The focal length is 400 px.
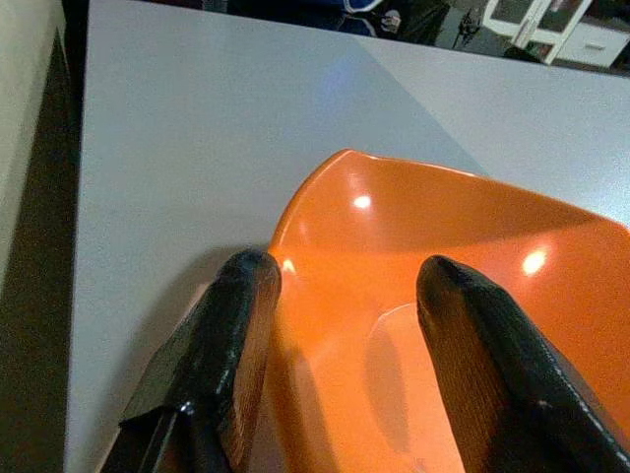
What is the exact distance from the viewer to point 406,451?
0.468 ft

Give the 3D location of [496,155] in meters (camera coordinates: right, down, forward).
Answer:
(0.161, -0.074, 0.362)

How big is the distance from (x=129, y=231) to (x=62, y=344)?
0.188 ft

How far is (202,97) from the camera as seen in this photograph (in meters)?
0.307

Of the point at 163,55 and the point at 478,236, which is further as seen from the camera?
the point at 163,55

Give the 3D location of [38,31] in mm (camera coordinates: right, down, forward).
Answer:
(-212, -156, 303)

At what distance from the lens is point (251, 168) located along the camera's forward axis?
25.3cm

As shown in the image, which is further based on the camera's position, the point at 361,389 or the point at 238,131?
the point at 238,131

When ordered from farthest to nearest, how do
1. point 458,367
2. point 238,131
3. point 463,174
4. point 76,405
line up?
point 238,131 > point 463,174 > point 76,405 > point 458,367

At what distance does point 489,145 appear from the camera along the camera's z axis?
374 mm

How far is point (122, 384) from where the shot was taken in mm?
142

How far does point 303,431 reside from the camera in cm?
9.8

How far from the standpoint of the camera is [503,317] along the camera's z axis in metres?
0.070

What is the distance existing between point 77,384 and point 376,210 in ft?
0.453

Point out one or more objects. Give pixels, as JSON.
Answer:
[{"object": "bowl", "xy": [392, 340]}]

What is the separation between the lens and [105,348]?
15.1 centimetres

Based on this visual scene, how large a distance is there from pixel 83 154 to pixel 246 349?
215mm

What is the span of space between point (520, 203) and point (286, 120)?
0.181 meters
